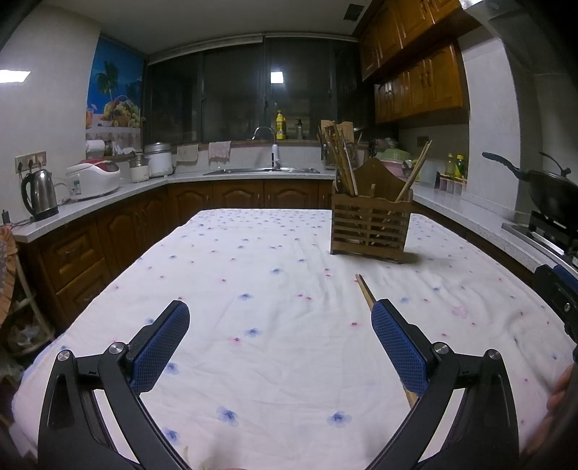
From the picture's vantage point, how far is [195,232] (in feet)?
1.70

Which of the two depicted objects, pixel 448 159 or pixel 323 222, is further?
pixel 448 159

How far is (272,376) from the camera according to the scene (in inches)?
6.82

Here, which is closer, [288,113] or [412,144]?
[412,144]

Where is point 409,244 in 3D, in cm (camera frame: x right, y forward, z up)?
(29.6, 44.4, -1.6)

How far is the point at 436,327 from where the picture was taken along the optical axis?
0.21 metres

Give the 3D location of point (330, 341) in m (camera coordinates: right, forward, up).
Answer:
(0.055, 0.214, -0.109)

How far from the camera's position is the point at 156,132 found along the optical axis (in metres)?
1.95

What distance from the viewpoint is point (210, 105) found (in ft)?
6.11

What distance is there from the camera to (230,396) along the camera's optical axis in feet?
0.49

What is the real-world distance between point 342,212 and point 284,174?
1.05m

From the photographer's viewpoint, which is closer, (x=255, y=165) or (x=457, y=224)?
(x=457, y=224)

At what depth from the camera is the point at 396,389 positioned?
5.68 inches

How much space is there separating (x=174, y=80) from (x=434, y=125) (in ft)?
8.15

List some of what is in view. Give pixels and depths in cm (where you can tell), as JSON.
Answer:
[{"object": "sink", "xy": [262, 170]}, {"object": "chopsticks", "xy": [364, 289], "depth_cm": 29.6}, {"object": "stove", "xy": [540, 241]}, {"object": "kettle", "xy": [40, 193]}]

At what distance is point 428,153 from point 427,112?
500 millimetres

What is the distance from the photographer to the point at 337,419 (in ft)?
0.42

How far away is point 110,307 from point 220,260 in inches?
8.23
